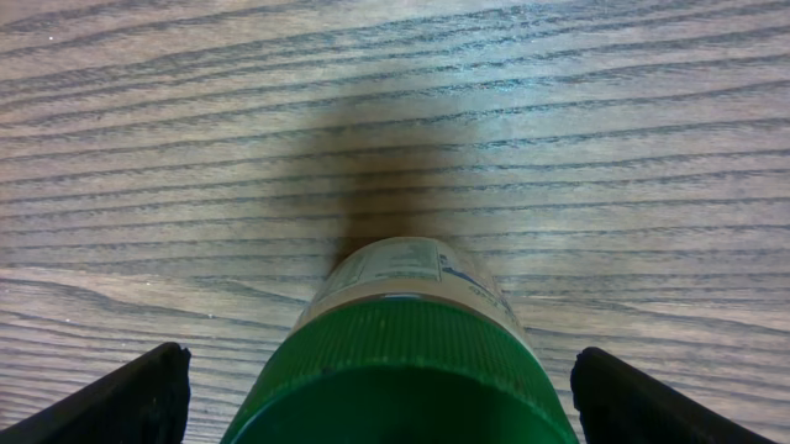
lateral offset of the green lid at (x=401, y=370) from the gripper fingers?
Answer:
0.2 cm right.
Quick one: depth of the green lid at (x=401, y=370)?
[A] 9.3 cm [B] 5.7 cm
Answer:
[B]
